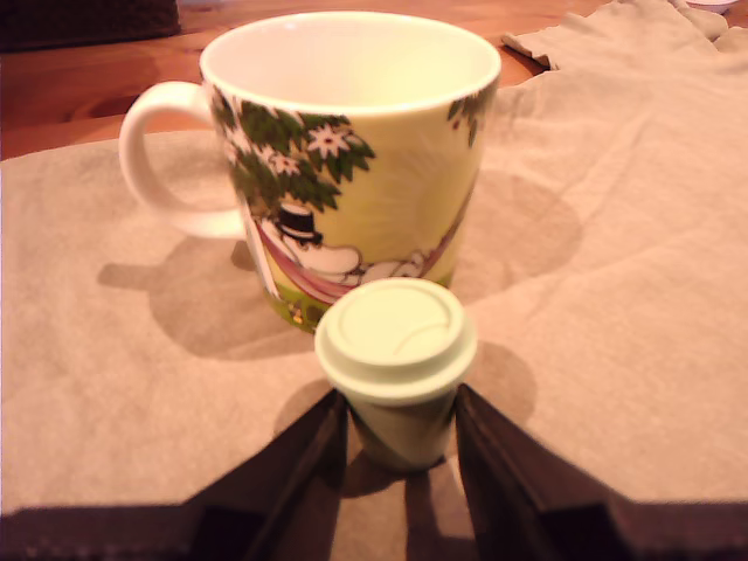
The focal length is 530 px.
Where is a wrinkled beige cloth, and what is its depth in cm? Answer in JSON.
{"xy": [609, 293], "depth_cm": 18.8}
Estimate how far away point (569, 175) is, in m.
0.25
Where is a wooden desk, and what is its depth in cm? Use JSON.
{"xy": [94, 94], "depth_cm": 32.2}
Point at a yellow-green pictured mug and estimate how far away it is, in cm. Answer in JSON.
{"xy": [350, 153], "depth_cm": 12.1}
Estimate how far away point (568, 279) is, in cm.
19.4
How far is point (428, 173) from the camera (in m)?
0.13
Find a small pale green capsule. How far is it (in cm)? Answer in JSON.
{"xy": [397, 362], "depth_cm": 10.3}
